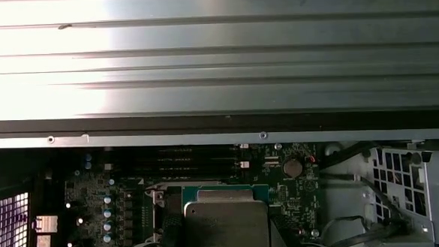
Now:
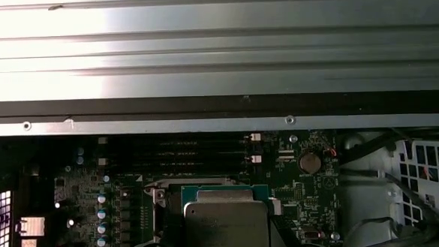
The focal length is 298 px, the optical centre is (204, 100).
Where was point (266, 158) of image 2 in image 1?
[253, 163]
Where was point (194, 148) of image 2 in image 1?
[190, 154]
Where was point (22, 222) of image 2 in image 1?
[38, 220]
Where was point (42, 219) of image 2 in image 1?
[55, 217]
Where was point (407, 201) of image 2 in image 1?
[379, 202]
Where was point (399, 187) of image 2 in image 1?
[372, 189]
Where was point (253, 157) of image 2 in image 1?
[241, 162]
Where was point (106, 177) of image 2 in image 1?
[112, 180]
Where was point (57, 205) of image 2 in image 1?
[68, 205]
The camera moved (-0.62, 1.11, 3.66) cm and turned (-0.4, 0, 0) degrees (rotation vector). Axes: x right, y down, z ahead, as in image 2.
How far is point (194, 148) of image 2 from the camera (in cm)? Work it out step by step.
Match in image 1: (190, 154)
Lens distortion: small
With the camera's turn undone = (190, 154) rotated by (0.4, 0, 0) degrees = (190, 152)
Shift in x = 190 - 194 = -4 px, too small to triangulate
Depth by eye ≈ 29.7 cm
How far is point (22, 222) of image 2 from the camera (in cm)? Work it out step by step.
Match in image 1: (38, 220)
Lens distortion: small
With the camera's turn undone = (38, 220) rotated by (0.4, 0, 0) degrees = (38, 218)
Shift in x = 38 - 22 = 16 px
Pixels from centre = 38 - 204 = -166 px
Depth = (focal length * move right - pixels from centre * move ahead) / shift = (298 * (-0.62) - (-166) * 3.66) / 16 = (-184.76 - (-607.56)) / 16 = 422.8 / 16 = 26.4 cm
